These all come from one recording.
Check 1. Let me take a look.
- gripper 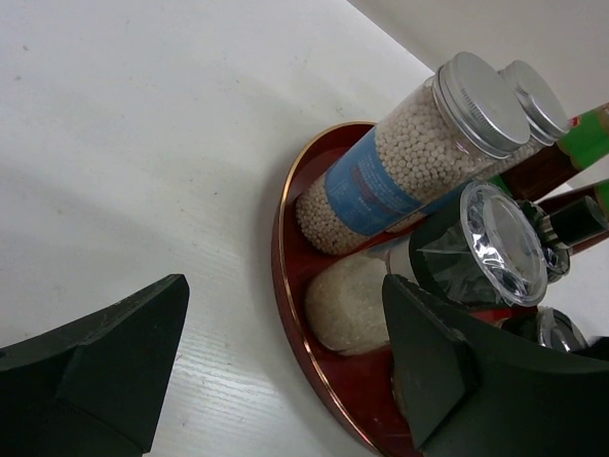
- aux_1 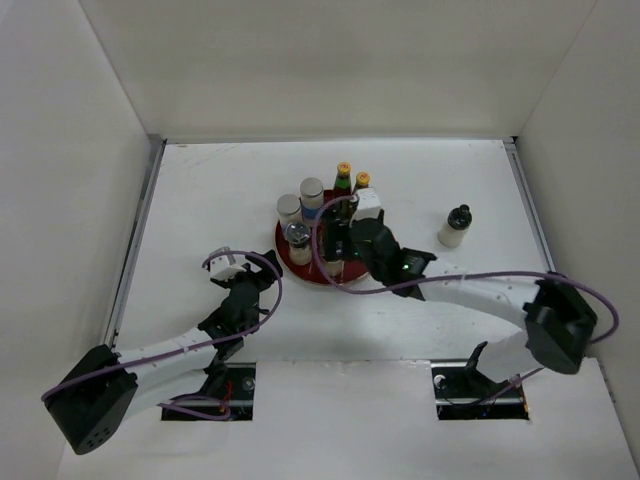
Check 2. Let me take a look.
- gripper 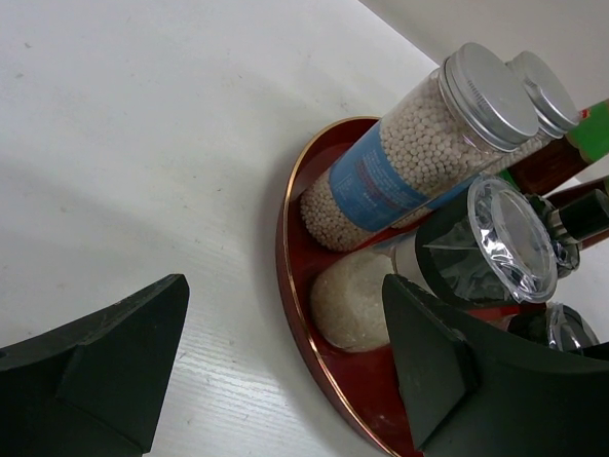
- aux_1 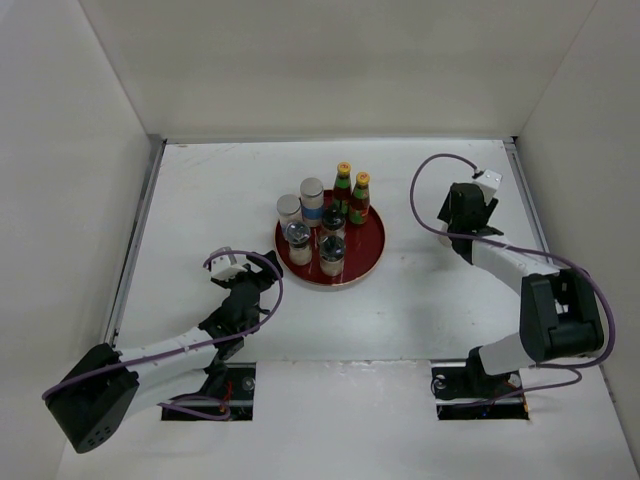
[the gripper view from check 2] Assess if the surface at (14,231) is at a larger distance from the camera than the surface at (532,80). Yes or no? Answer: no
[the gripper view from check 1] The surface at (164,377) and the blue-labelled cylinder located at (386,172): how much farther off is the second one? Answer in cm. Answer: Along the optical axis, the blue-labelled cylinder located at (386,172) is offset behind the surface at (164,377) by 10.5 cm.
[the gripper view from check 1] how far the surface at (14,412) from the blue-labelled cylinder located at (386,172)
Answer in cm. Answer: The distance of the surface at (14,412) from the blue-labelled cylinder located at (386,172) is about 20.1 cm.
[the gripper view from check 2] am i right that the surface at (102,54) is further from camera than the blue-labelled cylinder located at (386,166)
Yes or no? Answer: yes
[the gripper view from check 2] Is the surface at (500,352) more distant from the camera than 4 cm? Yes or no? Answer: yes
